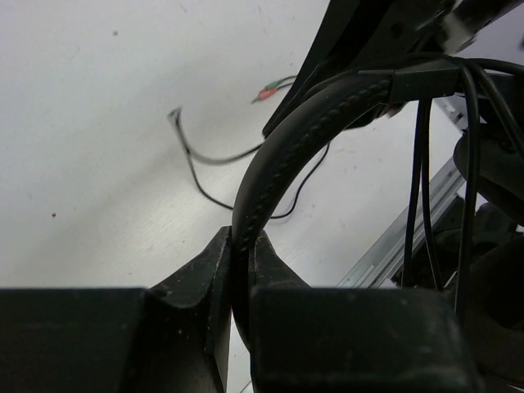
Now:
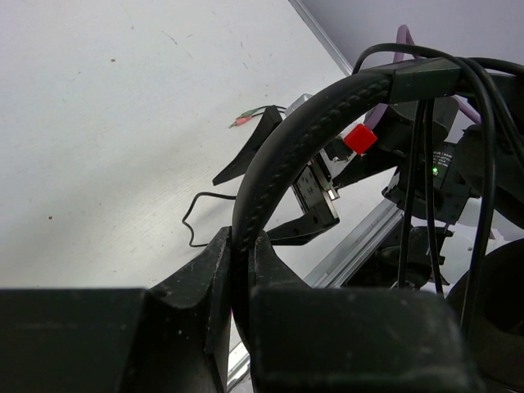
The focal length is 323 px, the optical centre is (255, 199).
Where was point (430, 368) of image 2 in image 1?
on the gripper
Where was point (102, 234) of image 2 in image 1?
[114, 231]
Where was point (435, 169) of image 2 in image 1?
out of view
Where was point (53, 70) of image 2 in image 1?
[49, 47]
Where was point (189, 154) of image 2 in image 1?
[208, 135]
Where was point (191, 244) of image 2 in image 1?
hidden
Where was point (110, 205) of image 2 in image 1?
[121, 198]
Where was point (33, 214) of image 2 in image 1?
[34, 211]
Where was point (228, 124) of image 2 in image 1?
[251, 99]
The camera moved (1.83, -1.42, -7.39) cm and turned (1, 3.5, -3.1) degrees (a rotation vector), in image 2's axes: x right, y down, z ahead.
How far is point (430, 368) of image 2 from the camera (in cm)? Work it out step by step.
Match in image 1: it moves with the camera, so can't triangulate
Estimated depth ≈ 2.8 cm
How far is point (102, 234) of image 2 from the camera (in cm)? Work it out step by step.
Match in image 1: (114, 231)
Lens distortion: small
Without the rotation = (114, 231) rotated by (-1, -3.5, 3.1) degrees = (88, 229)
Parallax in x = 88 − 102 = -14 px
Pixels from centre = 88 − 255 = -167 px
Depth = (focal length × move right − pixels from centre × move ahead) / parallax = (323 × 1.83 − (-167) × (-7.39)) / (-14) = (591.09 − 1234.13) / (-14) = -643.04 / (-14) = 45.9 cm
